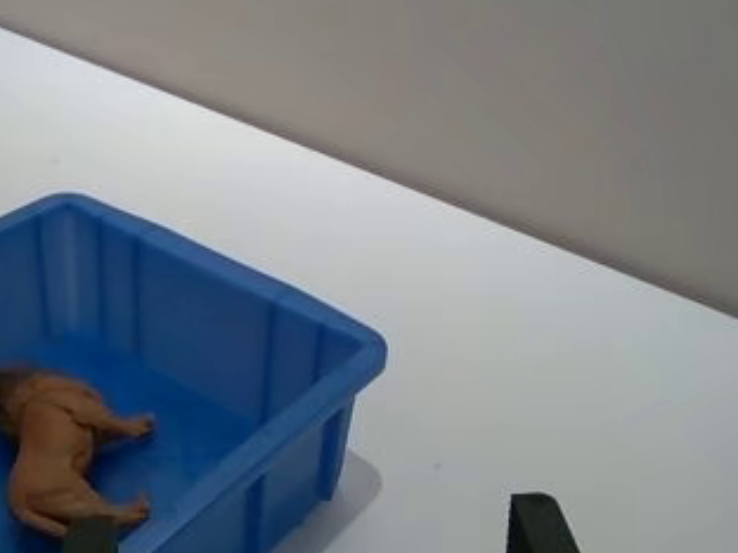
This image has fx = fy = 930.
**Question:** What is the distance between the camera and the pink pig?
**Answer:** Not found

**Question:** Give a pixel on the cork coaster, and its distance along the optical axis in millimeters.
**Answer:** Cork coaster not found

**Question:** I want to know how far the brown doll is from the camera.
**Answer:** 342 millimeters

